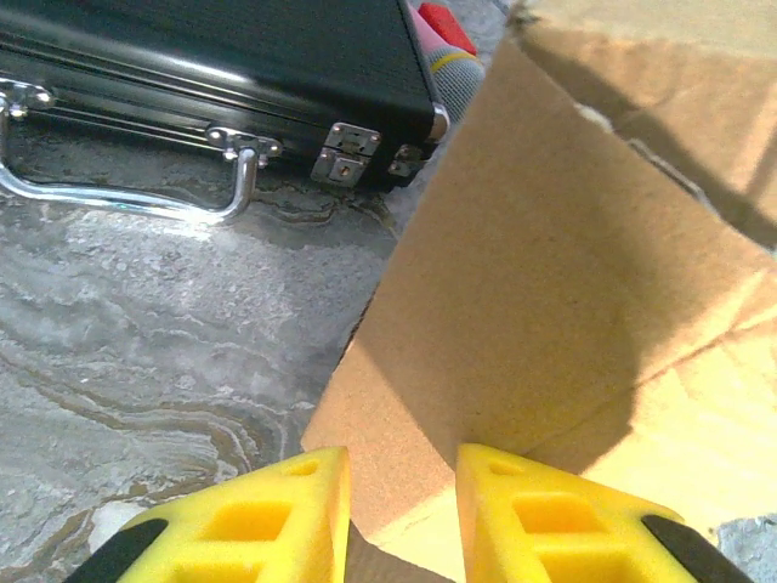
Would turning the camera to the left make the box near (567,316) drift toward the edge of the frame?
Answer:
yes
If I pad the canvas so the handle near (249,154) ends up centred, which side needs no padding, left or right?
Answer:
right
If I add a logo on one half, which half makes it overlap the part of the box near (567,316), right or left?
Answer:
right
